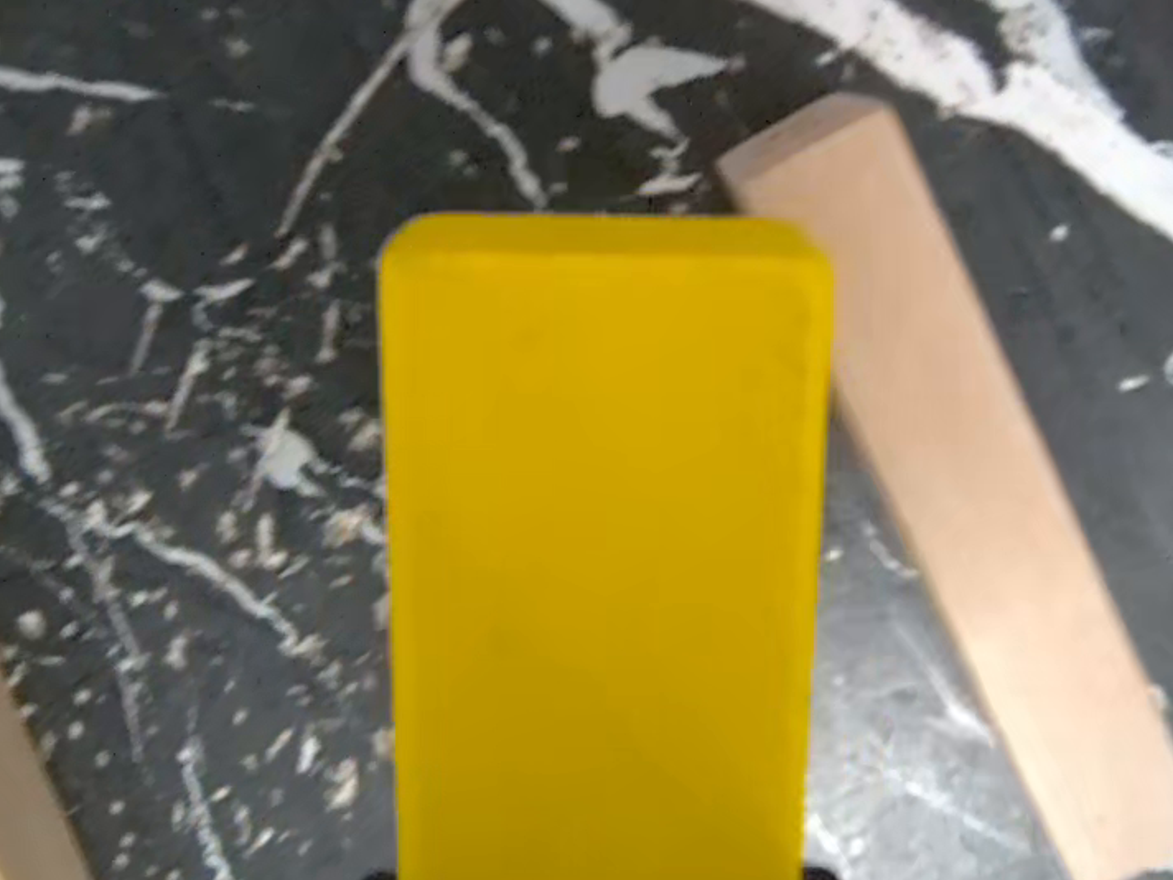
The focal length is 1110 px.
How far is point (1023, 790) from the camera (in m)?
0.135
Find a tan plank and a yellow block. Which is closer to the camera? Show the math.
Tan plank: at (928, 393), depth ≈ 11.6 cm
Yellow block: at (610, 360), depth ≈ 6.8 cm
Comparison: 6.8 < 11.6
Answer: yellow block
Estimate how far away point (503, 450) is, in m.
0.069
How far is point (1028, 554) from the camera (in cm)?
12.0
